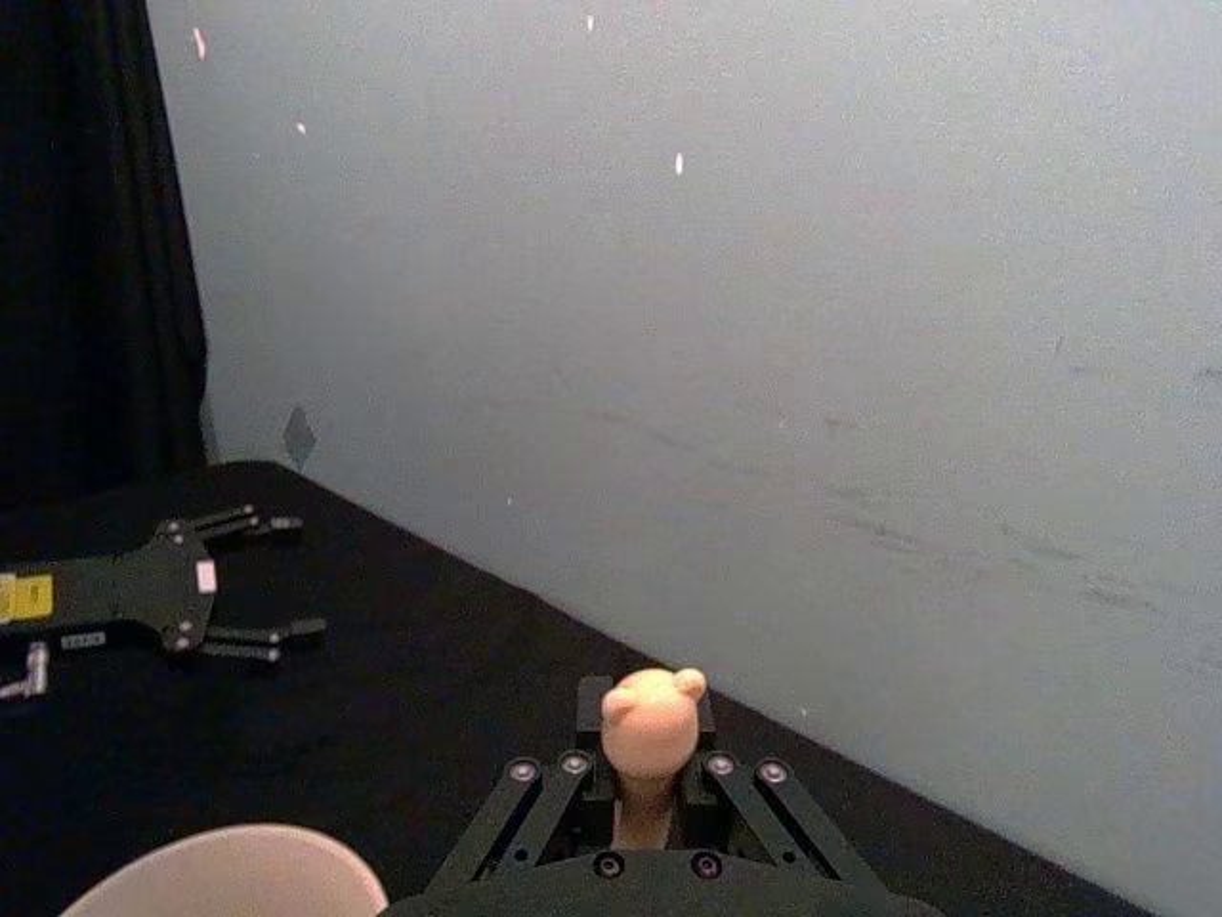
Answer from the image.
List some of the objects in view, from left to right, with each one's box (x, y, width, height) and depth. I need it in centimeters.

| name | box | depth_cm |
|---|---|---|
| black curtain | [0, 0, 206, 510] | 91.7 |
| white bowl | [63, 823, 325, 94] | 32.0 |

